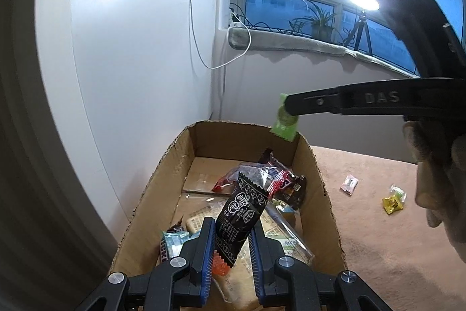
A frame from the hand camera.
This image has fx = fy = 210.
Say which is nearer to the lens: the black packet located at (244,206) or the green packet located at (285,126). the black packet
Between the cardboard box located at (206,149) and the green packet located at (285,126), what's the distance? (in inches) 6 inches
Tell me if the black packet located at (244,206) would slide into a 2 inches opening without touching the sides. yes
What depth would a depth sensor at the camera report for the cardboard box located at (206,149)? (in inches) 12 inches
